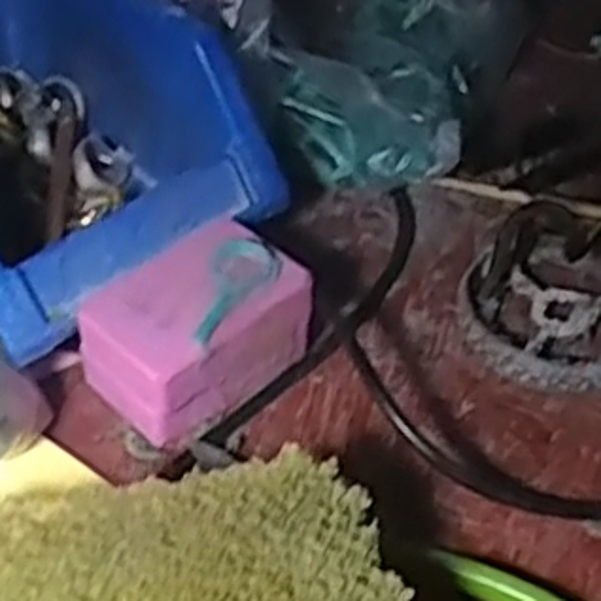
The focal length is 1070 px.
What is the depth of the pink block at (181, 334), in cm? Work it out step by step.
Opposite edges: (100, 398), (292, 259)
Physical size ≈ 8.0 cm
Apparent size = √((292 - 100)² + (398 - 259)²) = 237 px
Distance from the camera = focal length × physical size / apparent size = 1070 × 8.0 / 237 = 36.1 cm
